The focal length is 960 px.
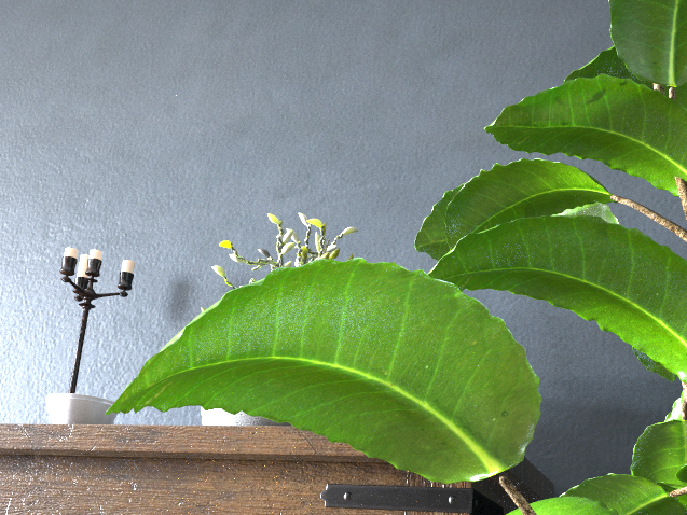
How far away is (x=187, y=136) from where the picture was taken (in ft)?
7.01

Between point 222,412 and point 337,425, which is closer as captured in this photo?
point 337,425

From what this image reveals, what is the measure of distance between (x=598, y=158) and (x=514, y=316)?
75 cm

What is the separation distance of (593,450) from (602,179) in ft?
1.63

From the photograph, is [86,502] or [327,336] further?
[86,502]

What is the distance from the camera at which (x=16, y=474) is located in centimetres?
145

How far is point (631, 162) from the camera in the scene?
38.3 inches

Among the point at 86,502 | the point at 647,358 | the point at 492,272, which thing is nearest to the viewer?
the point at 492,272

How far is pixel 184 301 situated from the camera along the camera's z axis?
1977mm

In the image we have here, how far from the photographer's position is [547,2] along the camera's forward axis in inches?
75.8

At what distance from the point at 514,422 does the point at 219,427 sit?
793 millimetres

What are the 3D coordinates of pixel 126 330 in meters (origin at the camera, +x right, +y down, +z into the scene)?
(-0.45, 0.15, 2.00)

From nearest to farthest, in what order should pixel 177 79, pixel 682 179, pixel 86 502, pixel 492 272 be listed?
pixel 492 272 < pixel 682 179 < pixel 86 502 < pixel 177 79

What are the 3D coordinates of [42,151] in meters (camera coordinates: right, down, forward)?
(-0.71, -0.25, 2.28)

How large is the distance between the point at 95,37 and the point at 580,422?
149cm

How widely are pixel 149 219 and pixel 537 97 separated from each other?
4.39 ft

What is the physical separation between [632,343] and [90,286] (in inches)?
51.8

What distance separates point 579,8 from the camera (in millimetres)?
1893

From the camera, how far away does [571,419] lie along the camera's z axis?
5.25 ft

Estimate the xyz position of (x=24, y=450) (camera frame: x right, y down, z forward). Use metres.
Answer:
(-0.48, 0.29, 1.42)

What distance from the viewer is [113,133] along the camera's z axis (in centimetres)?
222

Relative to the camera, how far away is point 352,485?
1.25m
